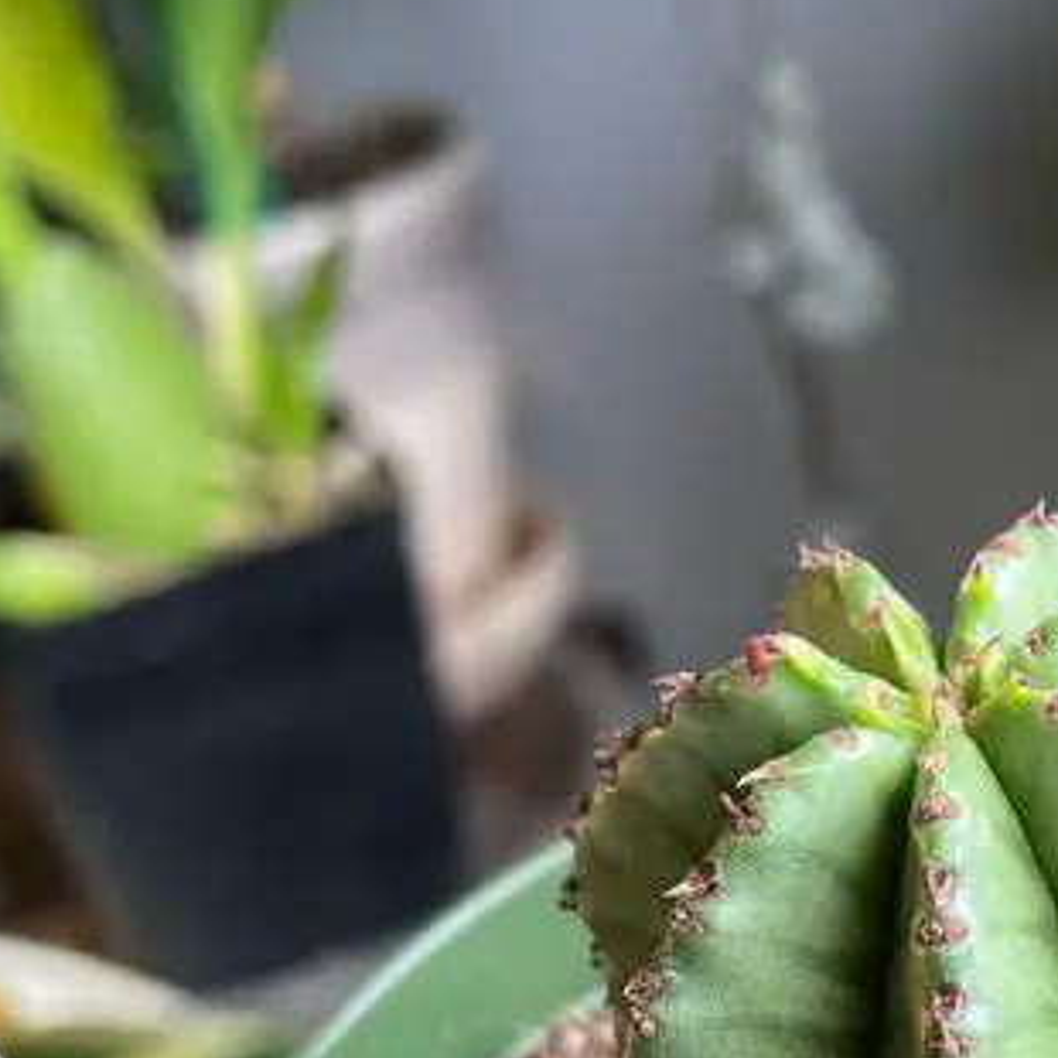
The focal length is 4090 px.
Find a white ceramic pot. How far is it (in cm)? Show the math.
Position in the image: (414, 353)
Edges: (373, 175), (476, 605)
Size in pixels = sqrt((476 - 373)^2 + (605 - 175)^2) = 442 px
Physical size: about 9.3 cm
Depth = focal length * physical size / size in pixels = 4090 * 9.3 / 442 = 86.1 cm
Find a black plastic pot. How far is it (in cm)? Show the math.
Position in the image: (244, 755)
Edges: (233, 981), (257, 544)
Size in pixels = sqrt((257 - 233)^2 + (981 - 544)^2) = 438 px
Physical size: about 8.2 cm
Depth = focal length * physical size / size in pixels = 4090 * 8.2 / 438 = 76.6 cm
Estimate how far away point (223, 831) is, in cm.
77.7
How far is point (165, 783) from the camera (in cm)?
76.7
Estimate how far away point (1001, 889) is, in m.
0.43
